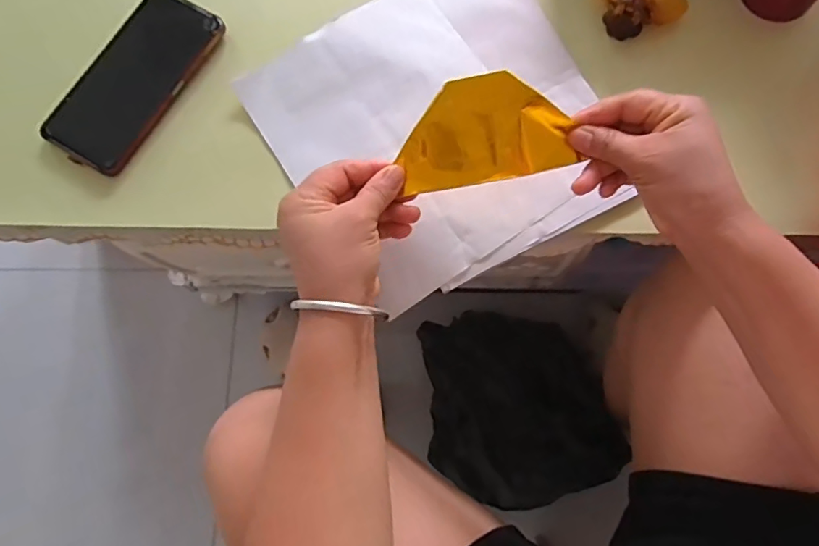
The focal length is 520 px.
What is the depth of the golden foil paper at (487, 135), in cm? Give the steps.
Edge pixels: (395, 161), (572, 125)
True size: about 12.7 cm
Apparent size = sqrt((572 - 395)^2 + (161 - 125)^2) = 181 px
Depth = focal length * true size / apparent size = 520 * 12.7 / 181 = 36.5 cm
